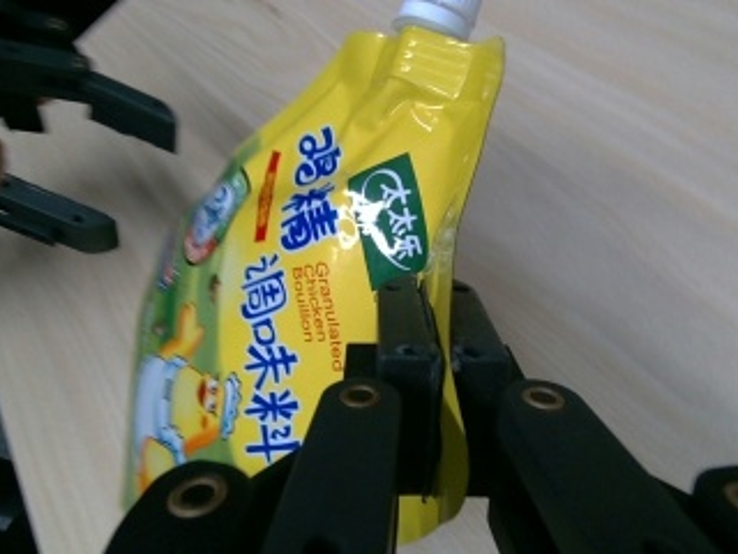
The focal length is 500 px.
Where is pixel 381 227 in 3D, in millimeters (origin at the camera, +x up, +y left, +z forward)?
(12, -3, 120)

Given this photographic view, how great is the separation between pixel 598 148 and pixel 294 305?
0.139 meters

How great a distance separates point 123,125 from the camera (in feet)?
0.729

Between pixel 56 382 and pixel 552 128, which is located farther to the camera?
pixel 56 382

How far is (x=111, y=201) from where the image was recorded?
29.6cm

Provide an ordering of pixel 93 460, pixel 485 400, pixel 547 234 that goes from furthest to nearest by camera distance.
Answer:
pixel 93 460 → pixel 547 234 → pixel 485 400

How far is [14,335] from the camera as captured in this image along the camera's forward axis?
0.282 meters

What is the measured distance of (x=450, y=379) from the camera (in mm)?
77

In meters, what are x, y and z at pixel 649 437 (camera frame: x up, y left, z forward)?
(-0.049, -0.086, 0.153)

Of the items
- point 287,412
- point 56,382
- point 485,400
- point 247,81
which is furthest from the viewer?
point 247,81

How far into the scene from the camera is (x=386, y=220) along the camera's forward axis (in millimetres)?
120

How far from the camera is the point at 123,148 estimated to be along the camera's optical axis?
31.3 cm

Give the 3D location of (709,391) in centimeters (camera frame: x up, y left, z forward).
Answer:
(-3.5, -10.4, 15.2)

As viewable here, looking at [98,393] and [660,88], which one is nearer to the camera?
[660,88]

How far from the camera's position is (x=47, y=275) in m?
0.293

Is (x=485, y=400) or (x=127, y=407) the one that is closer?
(x=485, y=400)

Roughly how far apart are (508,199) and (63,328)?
23.8 centimetres

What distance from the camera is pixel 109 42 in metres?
0.373

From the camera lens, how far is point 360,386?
0.072m

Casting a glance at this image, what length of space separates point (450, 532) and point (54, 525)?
0.588 ft

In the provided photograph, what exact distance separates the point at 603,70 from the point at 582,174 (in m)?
0.051

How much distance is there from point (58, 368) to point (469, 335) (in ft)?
0.829

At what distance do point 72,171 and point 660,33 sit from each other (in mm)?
336
